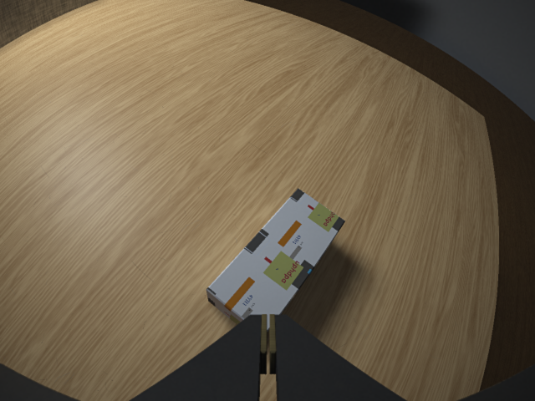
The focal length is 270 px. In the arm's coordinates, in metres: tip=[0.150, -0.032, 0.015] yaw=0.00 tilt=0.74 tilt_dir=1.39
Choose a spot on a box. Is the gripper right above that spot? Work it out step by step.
Box: pixel (276, 260)
Spot straight below the gripper: (244, 343)
Offset right in the picture ≈ 0.016 m
Offset up in the picture ≈ 0.048 m
Picture right, in the arm's axes = (cos(yaw), sin(yaw)) = (cos(0.00), sin(0.00)) = (1.000, 0.000)
Picture up, in the arm's axes = (-sin(yaw), cos(yaw)) = (0.000, 1.000)
Move = offset right * picture right + offset up * picture up = 0.016 * (1.000, 0.000) + 0.048 * (0.000, 1.000) = (0.016, 0.048) m
Goal = tip + move = (0.150, -0.032) + (0.016, 0.048) = (0.166, 0.016) m
Distance to move = sqrt(0.016^2 + 0.048^2) = 0.051 m
Lined up (within 0.02 m)? 0.051 >= 0.02, so no
